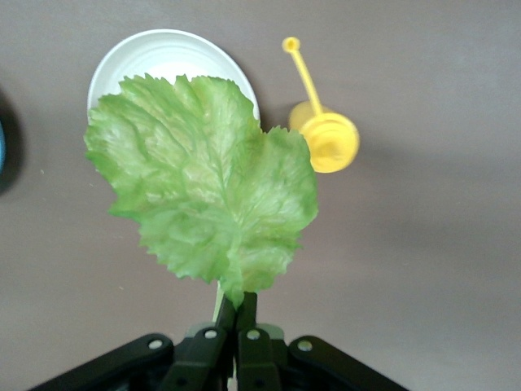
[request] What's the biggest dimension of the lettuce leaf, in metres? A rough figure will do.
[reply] Looks like 0.10 m.
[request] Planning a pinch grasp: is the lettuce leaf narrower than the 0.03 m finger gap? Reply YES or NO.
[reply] NO
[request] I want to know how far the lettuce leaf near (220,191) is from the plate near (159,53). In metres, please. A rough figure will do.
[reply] 0.28 m or so.
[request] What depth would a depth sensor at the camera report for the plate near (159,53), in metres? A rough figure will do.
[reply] Depth: 0.34 m.
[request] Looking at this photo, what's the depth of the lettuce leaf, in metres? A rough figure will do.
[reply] It's about 0.13 m away.
